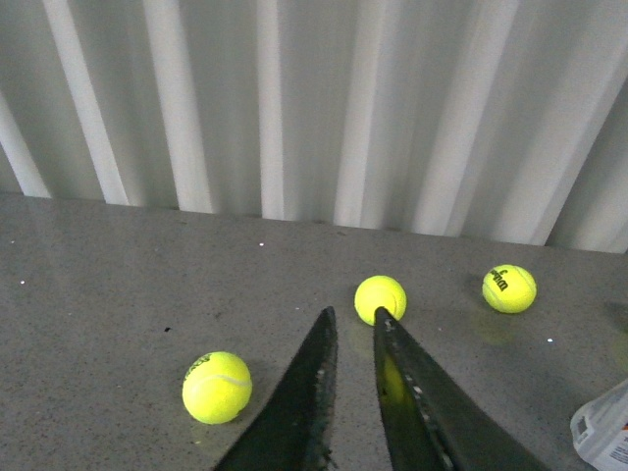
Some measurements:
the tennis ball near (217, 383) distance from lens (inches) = 14.5
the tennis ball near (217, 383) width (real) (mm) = 66
